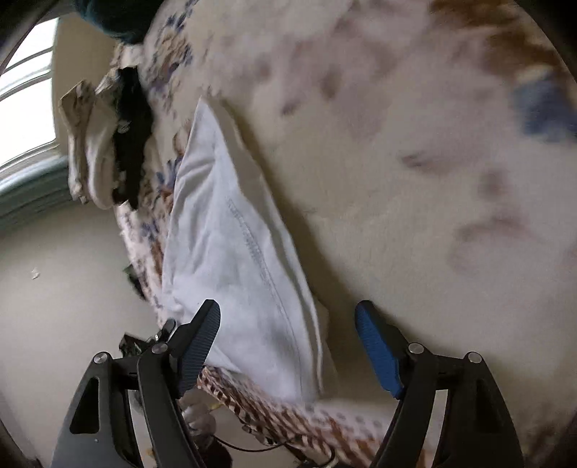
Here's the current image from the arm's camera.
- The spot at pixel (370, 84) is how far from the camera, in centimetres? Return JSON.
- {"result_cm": 8.5}
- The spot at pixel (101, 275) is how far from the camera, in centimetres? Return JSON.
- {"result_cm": 162.9}
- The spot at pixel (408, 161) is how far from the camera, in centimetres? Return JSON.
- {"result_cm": 8.6}
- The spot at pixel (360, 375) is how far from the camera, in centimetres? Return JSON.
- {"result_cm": 12.8}
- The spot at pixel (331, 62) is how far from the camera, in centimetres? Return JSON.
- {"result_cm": 9.3}
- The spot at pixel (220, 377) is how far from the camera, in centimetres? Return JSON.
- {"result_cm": 38.1}
